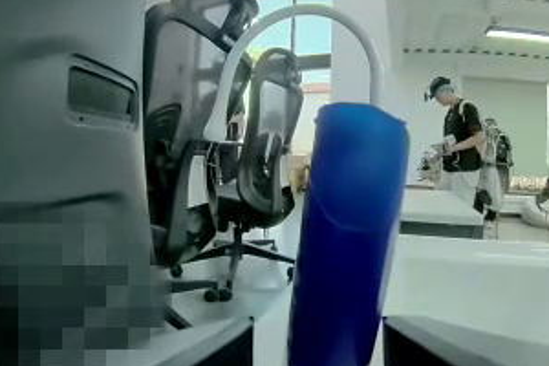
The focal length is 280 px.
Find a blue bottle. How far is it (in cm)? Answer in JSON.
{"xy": [339, 284], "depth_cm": 8.0}
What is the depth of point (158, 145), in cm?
70.7
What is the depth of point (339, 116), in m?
0.080
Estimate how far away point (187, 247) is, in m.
0.786
